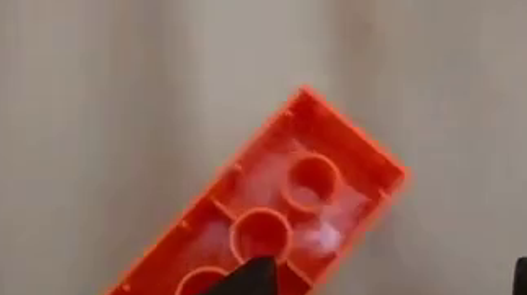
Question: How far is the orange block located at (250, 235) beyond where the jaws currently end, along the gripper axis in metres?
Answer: 0.009

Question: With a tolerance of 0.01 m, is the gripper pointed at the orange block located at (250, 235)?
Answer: No.

